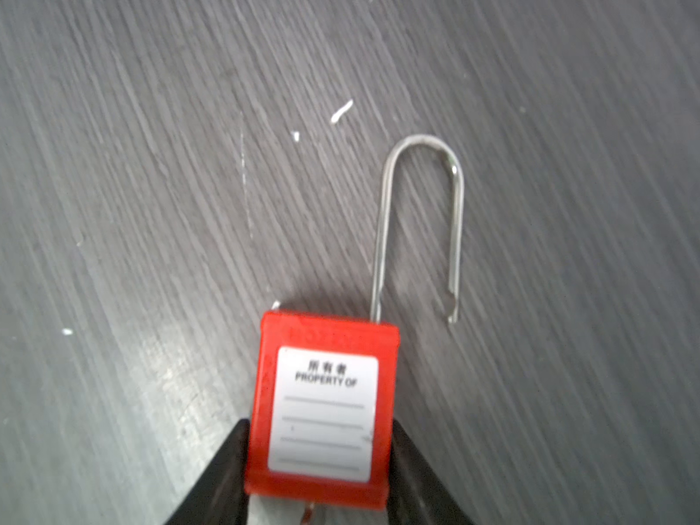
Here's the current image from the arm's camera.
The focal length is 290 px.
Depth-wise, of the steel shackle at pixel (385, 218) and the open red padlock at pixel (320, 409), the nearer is the open red padlock.
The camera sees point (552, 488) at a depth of 10.3 cm.
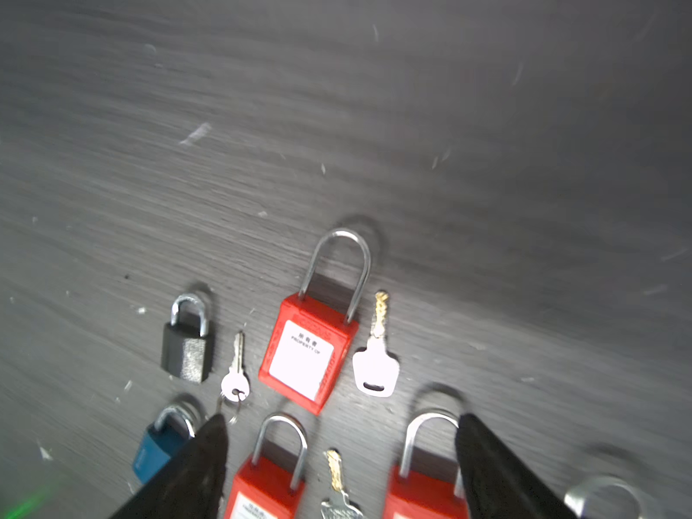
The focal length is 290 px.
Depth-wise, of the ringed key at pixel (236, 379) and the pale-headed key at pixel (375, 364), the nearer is the pale-headed key.
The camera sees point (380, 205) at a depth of 14.7 cm.
